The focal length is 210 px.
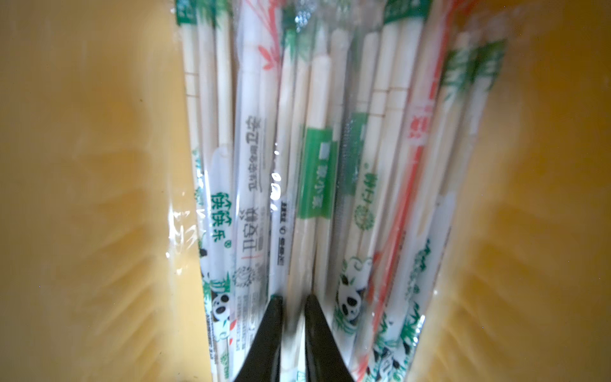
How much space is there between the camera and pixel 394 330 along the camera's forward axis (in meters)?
0.084

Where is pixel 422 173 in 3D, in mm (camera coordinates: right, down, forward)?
(40, -4, 69)

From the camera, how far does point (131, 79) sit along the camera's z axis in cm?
7.3

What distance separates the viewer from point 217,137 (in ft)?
0.230

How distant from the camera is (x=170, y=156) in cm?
8.8

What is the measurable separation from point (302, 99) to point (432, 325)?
0.120m

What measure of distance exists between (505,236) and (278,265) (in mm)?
86

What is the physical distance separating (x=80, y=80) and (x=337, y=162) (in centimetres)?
7.9

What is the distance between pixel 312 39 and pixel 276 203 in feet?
0.161

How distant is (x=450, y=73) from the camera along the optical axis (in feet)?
0.201

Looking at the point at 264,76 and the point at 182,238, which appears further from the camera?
the point at 182,238

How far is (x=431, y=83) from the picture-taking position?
60 mm

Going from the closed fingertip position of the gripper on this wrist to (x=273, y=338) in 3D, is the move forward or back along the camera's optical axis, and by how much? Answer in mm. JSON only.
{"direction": "back", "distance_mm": 25}

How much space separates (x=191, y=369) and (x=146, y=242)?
0.086 meters

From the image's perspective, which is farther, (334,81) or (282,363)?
(282,363)

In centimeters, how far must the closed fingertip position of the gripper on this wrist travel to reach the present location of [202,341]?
6.7

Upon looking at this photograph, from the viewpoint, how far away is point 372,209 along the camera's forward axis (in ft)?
0.227

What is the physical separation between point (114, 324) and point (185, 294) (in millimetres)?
30

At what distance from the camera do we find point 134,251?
89 mm

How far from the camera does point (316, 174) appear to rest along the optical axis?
2.79 inches

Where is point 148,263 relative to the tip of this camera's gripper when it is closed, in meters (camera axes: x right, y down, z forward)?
(-0.068, -0.019, 0.001)

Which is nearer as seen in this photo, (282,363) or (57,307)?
(57,307)

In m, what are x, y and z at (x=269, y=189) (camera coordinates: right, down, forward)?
(-0.010, 0.000, 0.075)

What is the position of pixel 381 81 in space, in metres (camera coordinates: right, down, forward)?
(0.024, -0.029, 0.061)

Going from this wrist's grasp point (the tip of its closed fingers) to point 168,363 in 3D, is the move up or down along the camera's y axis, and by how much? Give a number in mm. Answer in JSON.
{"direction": "down", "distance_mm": 41}
